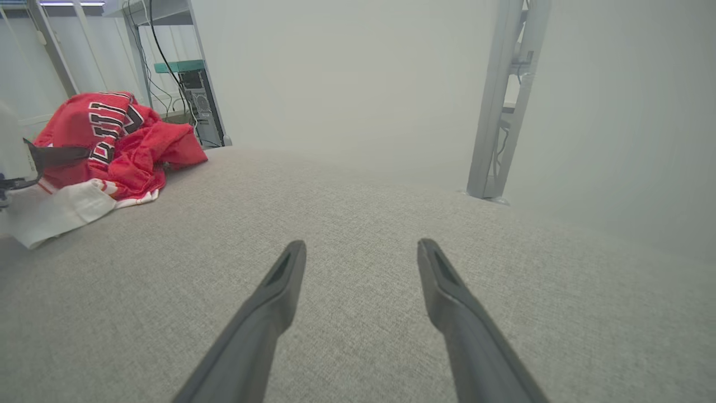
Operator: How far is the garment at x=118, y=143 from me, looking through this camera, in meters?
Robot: 0.312
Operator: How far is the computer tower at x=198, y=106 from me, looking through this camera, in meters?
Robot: 1.599
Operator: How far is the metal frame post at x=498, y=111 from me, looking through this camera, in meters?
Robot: 0.497
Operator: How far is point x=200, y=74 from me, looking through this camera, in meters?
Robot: 1.446
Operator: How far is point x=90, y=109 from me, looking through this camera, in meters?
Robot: 0.296
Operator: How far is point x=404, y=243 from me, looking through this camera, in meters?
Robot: 0.220
